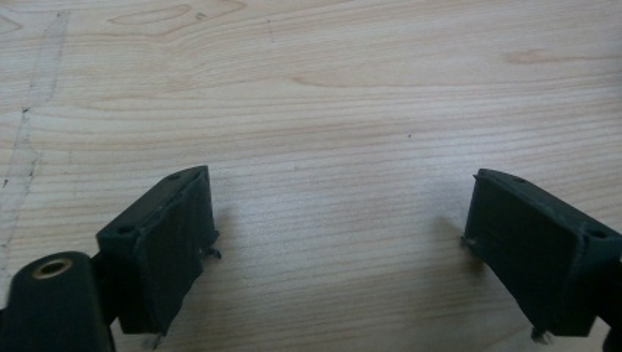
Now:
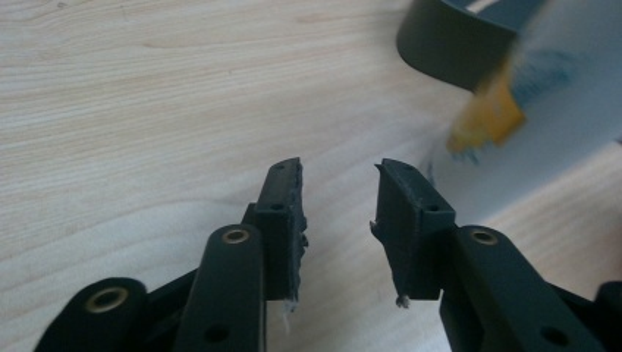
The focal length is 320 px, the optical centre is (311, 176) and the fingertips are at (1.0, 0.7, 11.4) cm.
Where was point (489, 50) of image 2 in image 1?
out of view
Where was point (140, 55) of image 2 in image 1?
[287, 93]
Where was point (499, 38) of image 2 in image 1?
out of view
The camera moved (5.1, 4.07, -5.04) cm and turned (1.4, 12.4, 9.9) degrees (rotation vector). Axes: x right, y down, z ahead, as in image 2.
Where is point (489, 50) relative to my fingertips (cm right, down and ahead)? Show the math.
In image 1: out of view, so can't triangulate
Depth ≈ 16.7 cm
Right of the camera = (x - centre x) × depth / focal length = (489 - 311) × 16.7 / 320 = 9.3 cm
Down from the camera = (y - centre y) × depth / focal length = (50 - 176) × 16.7 / 320 = -6.6 cm
Offset = (right, down, depth) - fingertips = (9.3, -6.6, 16.7) - (1.0, 0.7, 11.4) = (8.3, -7.3, 5.3) cm
Between the fingers? no
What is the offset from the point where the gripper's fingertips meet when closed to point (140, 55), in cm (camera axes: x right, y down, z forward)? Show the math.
In image 1: (287, 93)
Lens distortion: small
Corrected for the turn = (287, 93) rotated by (-1.4, -12.4, -9.9) degrees = (202, 109)
Disparity in x = 202 - 140 = 62 px
Pixels from centre = 202 - 311 = -109 px
Depth = (focal length × move right - pixels from centre × move ahead) / disparity = (320 × 5.1 - (-109) × (-5.04)) / 62 = (1632 - 549.36) / 62 = 1082.64 / 62 = 17.5 cm
Right of the camera ≈ -9.5 cm
Down from the camera ≈ -6.7 cm
Offset = (right, down, depth) - fingertips = (-9.5, -6.7, 17.5) - (1.0, 0.7, 11.4) = (-10.5, -7.4, 6.1) cm
Between the fingers? no
